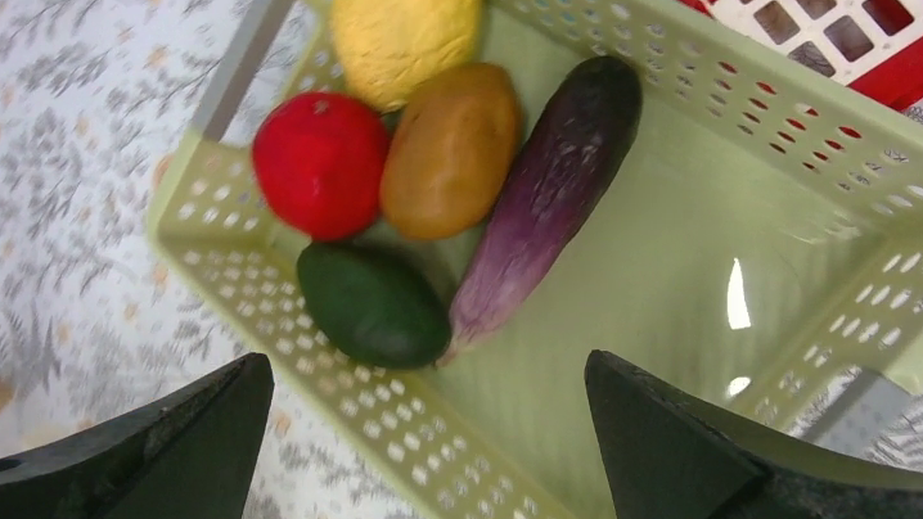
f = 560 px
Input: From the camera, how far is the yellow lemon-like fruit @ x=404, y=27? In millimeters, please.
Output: Close to 243 millimeters.
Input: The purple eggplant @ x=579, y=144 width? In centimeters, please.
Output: The purple eggplant @ x=579, y=144: about 4 centimeters.
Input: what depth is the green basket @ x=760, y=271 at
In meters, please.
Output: I'd estimate 0.25 meters.
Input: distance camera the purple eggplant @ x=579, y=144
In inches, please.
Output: It's roughly 9 inches from the lens.
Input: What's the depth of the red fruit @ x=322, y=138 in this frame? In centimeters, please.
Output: The depth is 26 centimeters.
